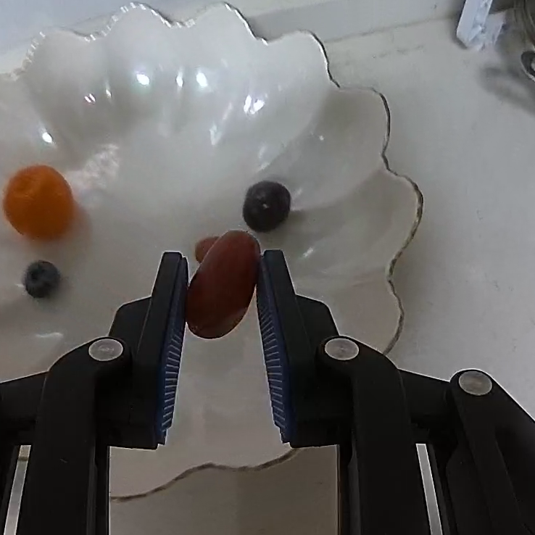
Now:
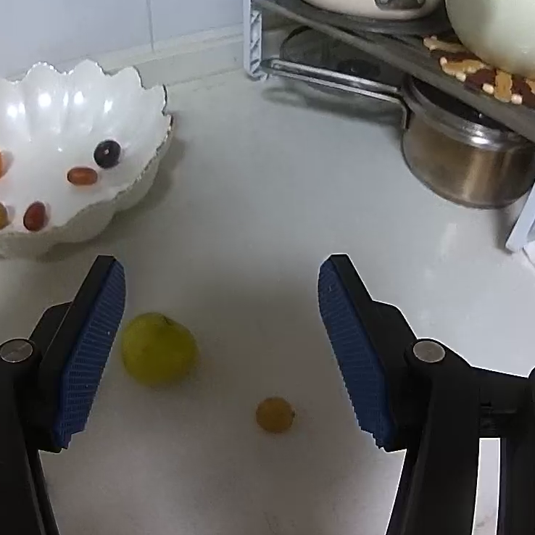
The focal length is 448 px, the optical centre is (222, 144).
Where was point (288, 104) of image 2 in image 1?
[513, 102]
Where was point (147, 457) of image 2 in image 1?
out of view
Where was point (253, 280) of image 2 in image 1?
hidden
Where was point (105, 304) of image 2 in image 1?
on the gripper
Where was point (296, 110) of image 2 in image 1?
[523, 114]
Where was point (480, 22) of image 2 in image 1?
out of view
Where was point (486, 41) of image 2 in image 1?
out of view
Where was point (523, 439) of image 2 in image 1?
on the gripper
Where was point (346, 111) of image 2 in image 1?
out of view
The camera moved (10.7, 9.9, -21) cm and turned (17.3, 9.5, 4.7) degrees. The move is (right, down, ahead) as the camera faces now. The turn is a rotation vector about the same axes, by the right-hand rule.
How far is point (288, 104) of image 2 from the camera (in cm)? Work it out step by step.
In image 1: (513, 102)
Lens distortion: too large to triangulate
Depth by eye ≈ 55.5 cm
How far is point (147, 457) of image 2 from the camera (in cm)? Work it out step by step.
In image 1: out of view, so can't triangulate
Depth by eye ≈ 22.3 cm
